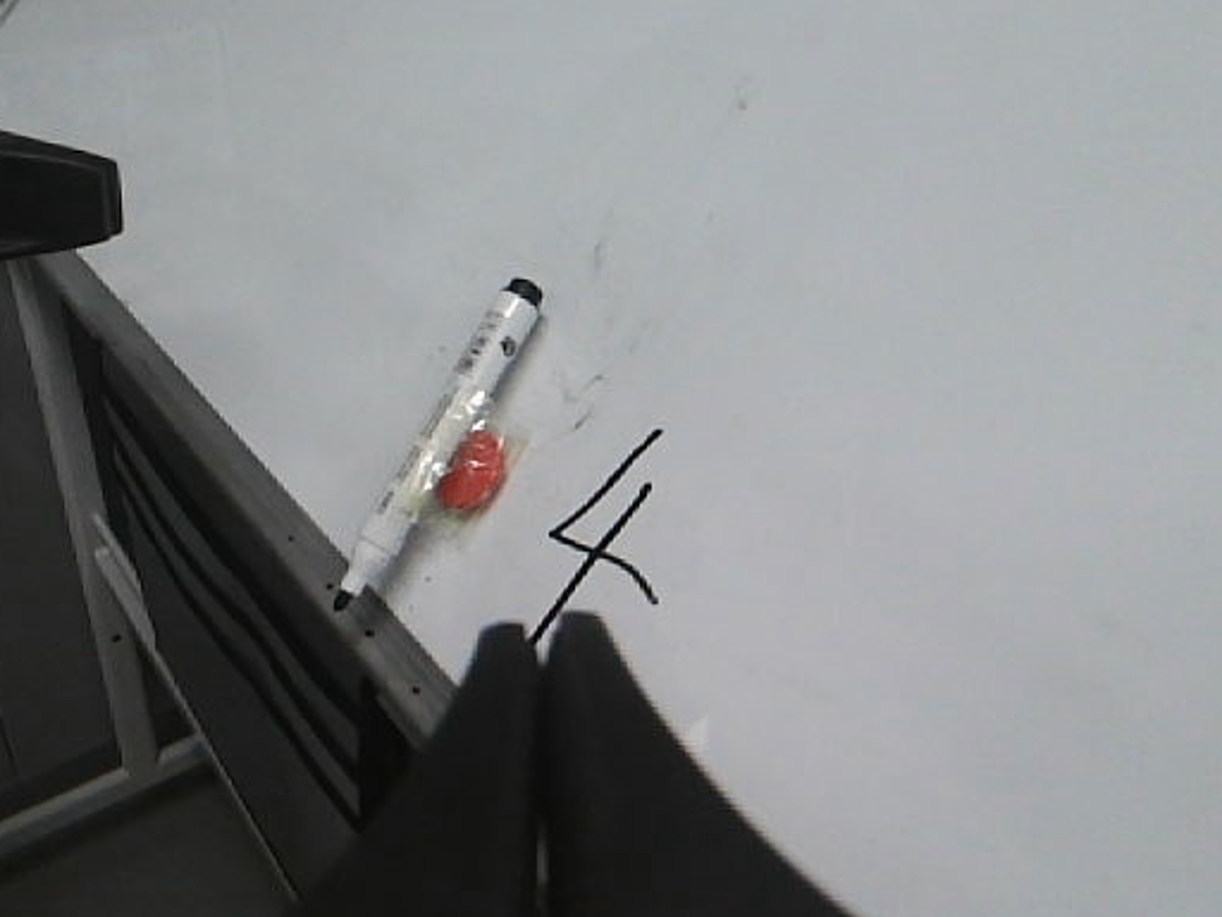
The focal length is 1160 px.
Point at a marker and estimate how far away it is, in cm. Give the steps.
Pixel: (466, 402)
Edge pixels: (349, 600), (532, 284)
Span in pixels = sqrt((532 - 349)**2 + (600 - 284)**2) = 365 px
True span ~ 12.3 cm
Depth = focal length * true span / span in pixels = 1160 * 12.3 / 365 = 39.1 cm
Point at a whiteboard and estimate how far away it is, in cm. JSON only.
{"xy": [879, 151], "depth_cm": 36.2}
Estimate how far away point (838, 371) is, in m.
0.34
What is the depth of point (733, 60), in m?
0.41
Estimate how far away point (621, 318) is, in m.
0.40
